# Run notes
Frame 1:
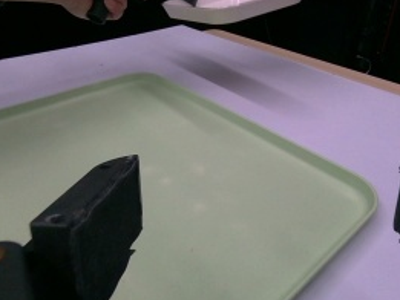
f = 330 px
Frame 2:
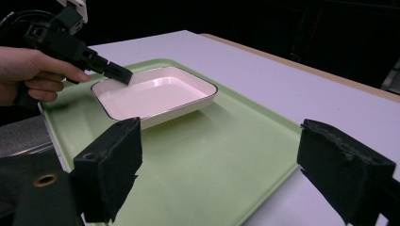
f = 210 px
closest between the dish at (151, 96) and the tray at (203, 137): The tray.
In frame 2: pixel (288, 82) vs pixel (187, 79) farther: Pixel (288, 82).
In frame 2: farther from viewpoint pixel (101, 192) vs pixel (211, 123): Pixel (211, 123).
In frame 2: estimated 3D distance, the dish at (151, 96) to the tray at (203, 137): 11.4 cm.
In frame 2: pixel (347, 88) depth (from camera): 41.2 cm.
